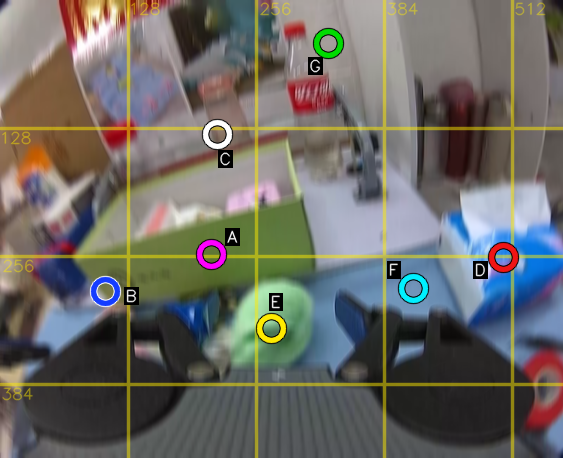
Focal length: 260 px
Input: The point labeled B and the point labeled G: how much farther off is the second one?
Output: My estimate is 10.5 centimetres.
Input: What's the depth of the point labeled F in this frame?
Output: I'd estimate 23.5 centimetres.
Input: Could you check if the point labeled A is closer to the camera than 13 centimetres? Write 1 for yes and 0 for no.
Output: 0
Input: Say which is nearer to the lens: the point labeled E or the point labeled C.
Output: The point labeled E is closer to the camera.
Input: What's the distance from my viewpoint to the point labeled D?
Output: 15.7 centimetres.
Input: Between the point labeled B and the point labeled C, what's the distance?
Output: Looks like 27.6 centimetres.
